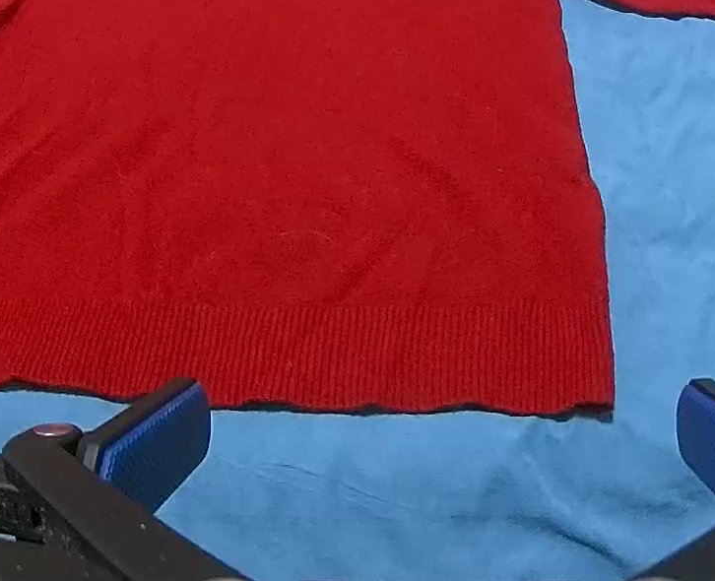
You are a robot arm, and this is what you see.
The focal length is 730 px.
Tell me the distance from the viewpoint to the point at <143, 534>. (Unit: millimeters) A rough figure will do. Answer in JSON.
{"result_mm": 73}
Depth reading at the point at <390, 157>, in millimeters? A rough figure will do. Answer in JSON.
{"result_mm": 432}
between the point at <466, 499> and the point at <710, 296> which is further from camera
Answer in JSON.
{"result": "point at <710, 296>"}
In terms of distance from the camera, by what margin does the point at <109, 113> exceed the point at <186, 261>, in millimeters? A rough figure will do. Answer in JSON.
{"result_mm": 82}
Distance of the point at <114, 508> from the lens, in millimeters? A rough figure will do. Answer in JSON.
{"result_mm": 78}
